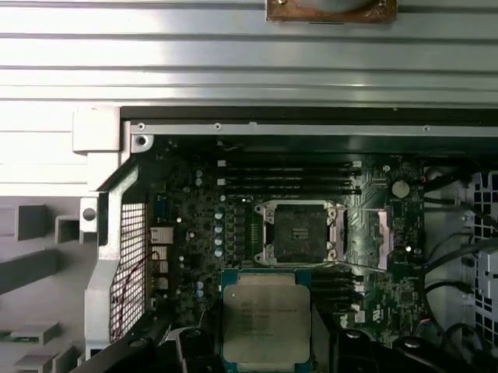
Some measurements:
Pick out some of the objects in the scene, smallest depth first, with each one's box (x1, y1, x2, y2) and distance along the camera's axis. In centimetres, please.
- black cable: [423, 239, 498, 274]; 28.8 cm
- black cable: [424, 197, 498, 230]; 33.1 cm
- black cable: [446, 322, 491, 352]; 33.6 cm
- black cable: [419, 269, 465, 360]; 33.6 cm
- green motherboard: [149, 146, 424, 346]; 35.0 cm
- black cable: [425, 281, 474, 294]; 35.8 cm
- black cable: [423, 165, 479, 193]; 36.1 cm

